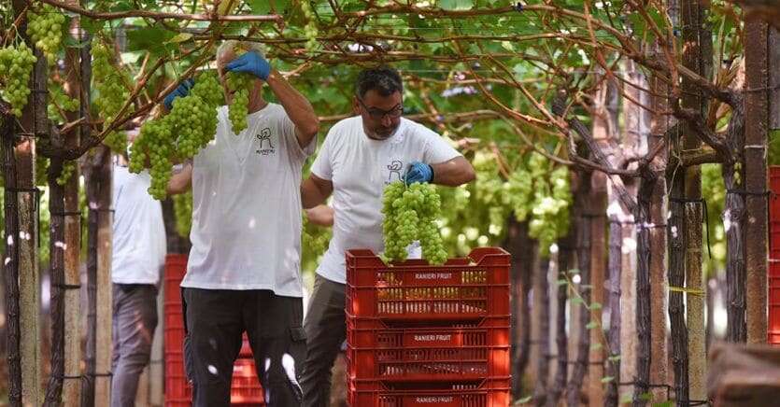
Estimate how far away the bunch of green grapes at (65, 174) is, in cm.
1349.2
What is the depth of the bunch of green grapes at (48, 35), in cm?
1102.3
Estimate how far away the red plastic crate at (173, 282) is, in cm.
1704.7
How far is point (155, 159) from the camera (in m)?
11.180
